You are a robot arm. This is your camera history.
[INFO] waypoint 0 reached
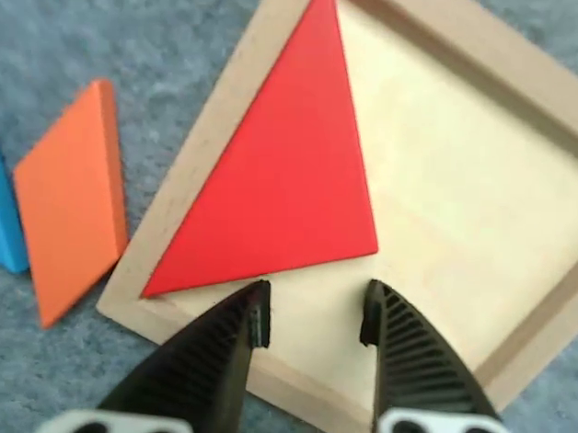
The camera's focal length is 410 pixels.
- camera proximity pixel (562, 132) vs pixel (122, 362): pixel (562, 132)
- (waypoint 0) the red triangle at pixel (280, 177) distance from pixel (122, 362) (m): 0.080
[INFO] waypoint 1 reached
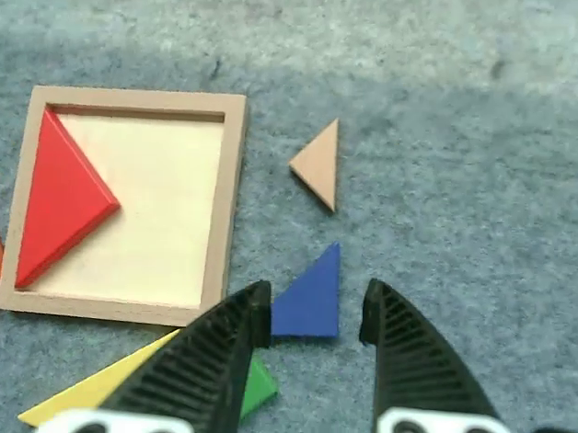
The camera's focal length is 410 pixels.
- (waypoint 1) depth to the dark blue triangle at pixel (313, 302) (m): 0.198
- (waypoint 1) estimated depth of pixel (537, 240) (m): 0.198
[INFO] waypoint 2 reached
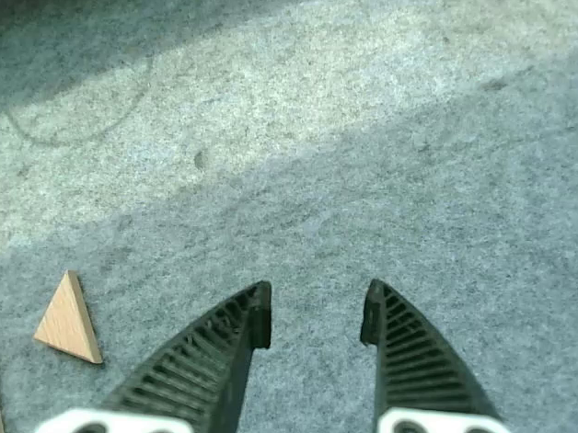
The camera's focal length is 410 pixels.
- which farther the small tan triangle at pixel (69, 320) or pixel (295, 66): pixel (295, 66)
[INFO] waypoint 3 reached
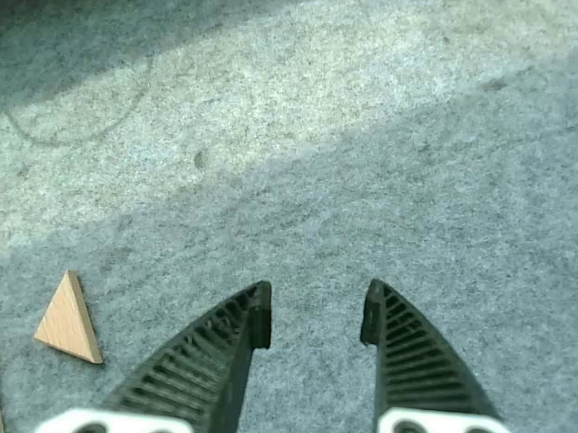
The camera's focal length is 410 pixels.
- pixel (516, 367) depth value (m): 0.171
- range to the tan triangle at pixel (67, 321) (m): 0.193
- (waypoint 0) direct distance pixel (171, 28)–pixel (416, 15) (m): 0.057
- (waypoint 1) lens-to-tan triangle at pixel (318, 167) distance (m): 0.206
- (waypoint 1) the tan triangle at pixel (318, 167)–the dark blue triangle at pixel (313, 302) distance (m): 0.066
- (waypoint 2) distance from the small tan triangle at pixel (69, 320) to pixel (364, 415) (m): 0.137
